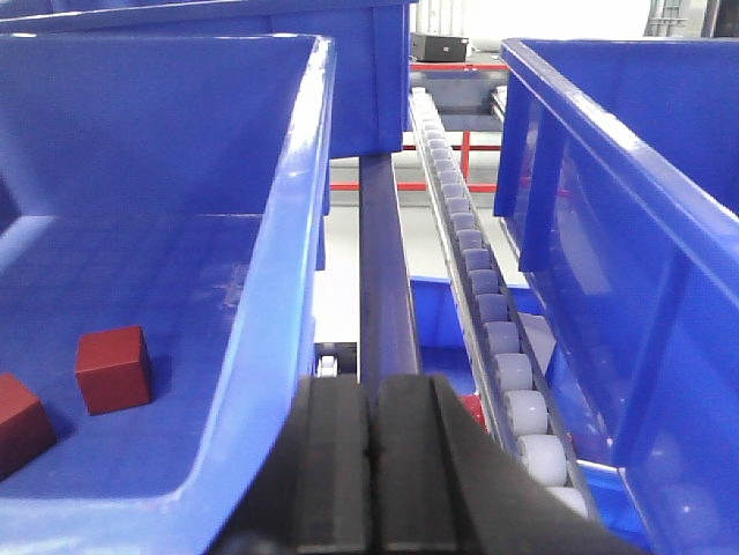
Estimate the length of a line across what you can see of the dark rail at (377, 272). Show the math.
Physical size ≈ 3.8 cm
Edge pixels: (359, 274), (406, 269)
Size in pixels = √((406 − 359)² + (274 − 269)²) = 47 px
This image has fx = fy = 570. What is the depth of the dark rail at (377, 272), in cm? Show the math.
Depth = focal length × physical size / size in pixels = 570 × 3.8 / 47 = 46.1 cm
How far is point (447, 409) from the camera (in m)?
0.096
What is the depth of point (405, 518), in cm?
7.4
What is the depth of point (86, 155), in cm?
52.9
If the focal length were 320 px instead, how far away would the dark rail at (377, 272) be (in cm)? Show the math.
Depth = focal length × physical size / size in pixels = 320 × 3.8 / 47 = 25.9 cm
